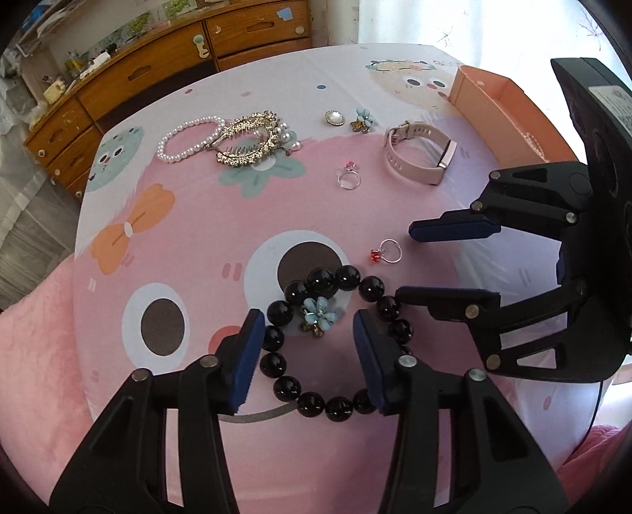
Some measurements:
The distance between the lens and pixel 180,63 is 54.2 centimetres.
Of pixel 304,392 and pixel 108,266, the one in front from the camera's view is pixel 304,392.
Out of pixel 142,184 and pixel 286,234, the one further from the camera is pixel 142,184.
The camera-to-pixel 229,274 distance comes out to 16.2 centimetres.
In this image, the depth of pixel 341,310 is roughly 15.0 centimetres.
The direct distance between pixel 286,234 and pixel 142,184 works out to 17.1 centimetres.
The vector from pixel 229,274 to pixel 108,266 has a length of 13.2 centimetres.
